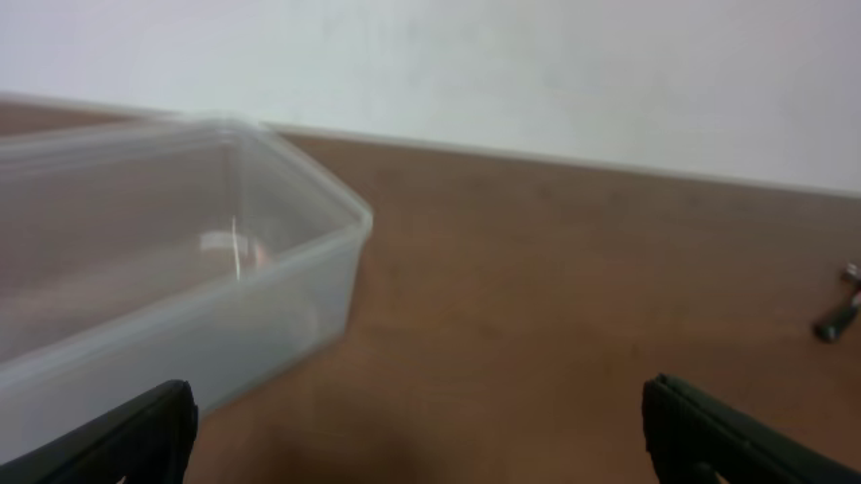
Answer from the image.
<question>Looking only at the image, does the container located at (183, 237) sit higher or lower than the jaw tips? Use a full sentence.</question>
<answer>The container located at (183, 237) is higher in the image.</answer>
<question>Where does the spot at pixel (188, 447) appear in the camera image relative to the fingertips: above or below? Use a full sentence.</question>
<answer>The spot at pixel (188, 447) appears below the fingertips in the camera image.</answer>
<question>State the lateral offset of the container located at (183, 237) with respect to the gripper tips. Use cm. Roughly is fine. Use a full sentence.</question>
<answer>Lining my fingers up with the container located at (183, 237) takes a sideways move of 21 centimetres to the left.</answer>
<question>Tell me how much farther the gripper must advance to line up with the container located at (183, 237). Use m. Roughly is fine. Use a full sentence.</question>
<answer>To be level with the container located at (183, 237), the gripper must still advance 0.25 metres.</answer>
